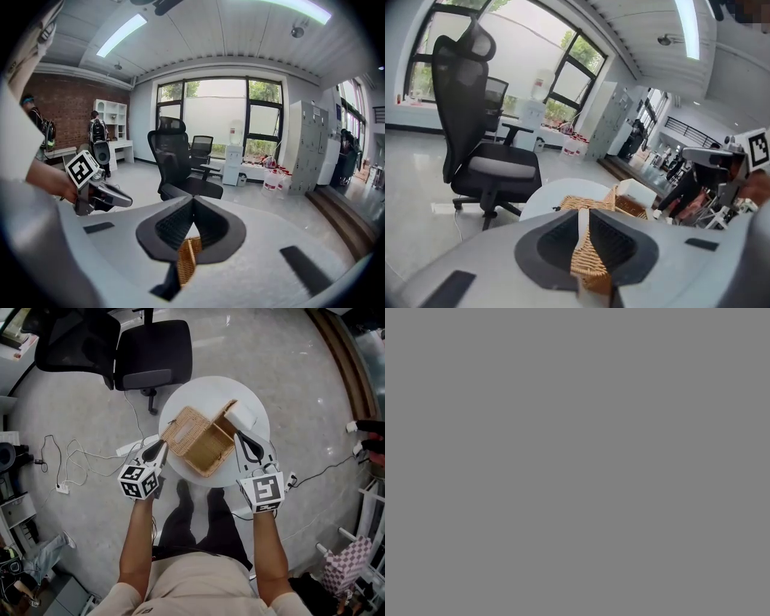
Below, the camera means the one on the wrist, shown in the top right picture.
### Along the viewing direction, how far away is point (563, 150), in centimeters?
211.2 cm

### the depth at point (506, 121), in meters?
1.641 m

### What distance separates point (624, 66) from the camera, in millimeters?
2291 mm

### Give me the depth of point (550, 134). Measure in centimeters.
223.5 cm

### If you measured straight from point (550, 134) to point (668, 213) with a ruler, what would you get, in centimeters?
312.8 cm

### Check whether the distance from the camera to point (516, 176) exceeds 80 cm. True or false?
false

